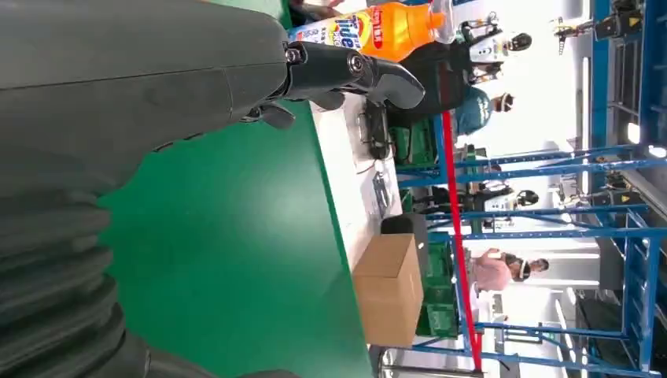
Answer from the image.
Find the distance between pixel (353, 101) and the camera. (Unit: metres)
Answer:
Roughly 0.883 m from the viewpoint.
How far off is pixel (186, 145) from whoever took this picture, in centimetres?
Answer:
38.9 cm from the camera.
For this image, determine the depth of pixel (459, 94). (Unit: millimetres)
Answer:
Close to 1998 mm.
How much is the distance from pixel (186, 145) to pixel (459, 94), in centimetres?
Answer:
Straight line: 191.4 cm.
